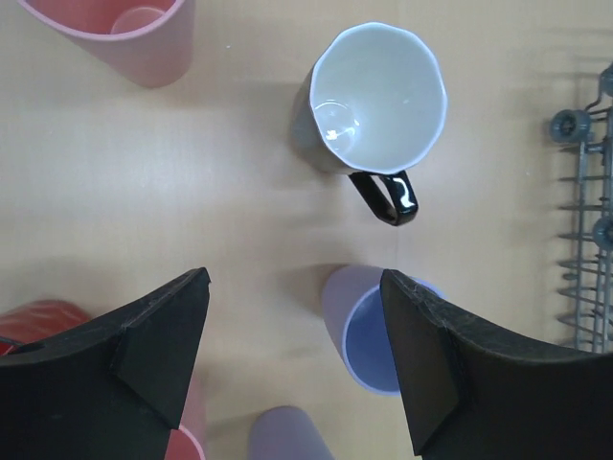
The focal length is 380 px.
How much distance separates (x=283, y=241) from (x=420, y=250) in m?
0.129

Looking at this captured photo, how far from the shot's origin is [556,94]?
1.187 ft

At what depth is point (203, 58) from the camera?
0.291 m

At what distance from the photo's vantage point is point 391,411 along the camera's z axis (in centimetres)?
35.9

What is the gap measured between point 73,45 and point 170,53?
112 millimetres

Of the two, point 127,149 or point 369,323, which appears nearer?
point 127,149

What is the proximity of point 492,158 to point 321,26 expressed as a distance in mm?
198

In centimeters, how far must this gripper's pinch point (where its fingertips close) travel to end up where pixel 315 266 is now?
17.9

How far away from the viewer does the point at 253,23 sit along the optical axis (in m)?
0.297

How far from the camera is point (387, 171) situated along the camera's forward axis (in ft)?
0.712

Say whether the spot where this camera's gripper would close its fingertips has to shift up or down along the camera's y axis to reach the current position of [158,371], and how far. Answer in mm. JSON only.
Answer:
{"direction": "down", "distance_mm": 21}

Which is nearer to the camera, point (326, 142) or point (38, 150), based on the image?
point (326, 142)

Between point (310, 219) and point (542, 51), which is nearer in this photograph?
point (310, 219)

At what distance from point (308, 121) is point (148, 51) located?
91 mm

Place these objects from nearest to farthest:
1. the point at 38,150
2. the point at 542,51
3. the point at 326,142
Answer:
the point at 326,142
the point at 38,150
the point at 542,51

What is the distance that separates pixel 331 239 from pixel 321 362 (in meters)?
0.113

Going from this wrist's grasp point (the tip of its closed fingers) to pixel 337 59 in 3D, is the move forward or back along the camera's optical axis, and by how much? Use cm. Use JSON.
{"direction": "forward", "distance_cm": 7.1}

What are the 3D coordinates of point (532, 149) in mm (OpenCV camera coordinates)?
(217, -83, 362)

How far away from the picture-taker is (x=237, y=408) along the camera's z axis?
326mm

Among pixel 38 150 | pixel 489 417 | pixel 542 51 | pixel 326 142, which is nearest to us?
pixel 489 417

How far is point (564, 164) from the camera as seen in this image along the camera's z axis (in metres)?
0.371

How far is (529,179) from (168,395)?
0.376 m

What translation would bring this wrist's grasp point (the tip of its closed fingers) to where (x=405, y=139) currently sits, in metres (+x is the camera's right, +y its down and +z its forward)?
(0.065, -0.075, 0.081)

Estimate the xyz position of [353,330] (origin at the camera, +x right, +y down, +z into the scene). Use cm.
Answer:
(3.9, 8.3, 32.9)

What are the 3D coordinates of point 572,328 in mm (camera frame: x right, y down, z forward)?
(280, 99, 395)

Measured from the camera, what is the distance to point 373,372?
25.5 centimetres

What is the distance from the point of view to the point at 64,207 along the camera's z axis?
0.921 ft
